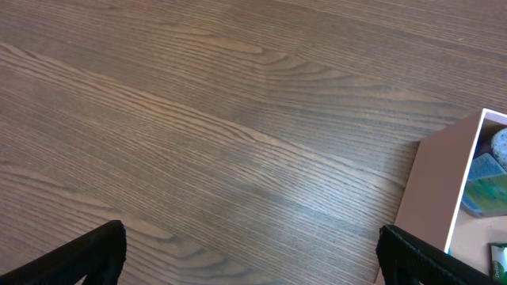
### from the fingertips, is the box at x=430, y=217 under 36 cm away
yes

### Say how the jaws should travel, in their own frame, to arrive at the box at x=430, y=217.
right: 16.2 cm, down: 9.2 cm, forward: 11.0 cm

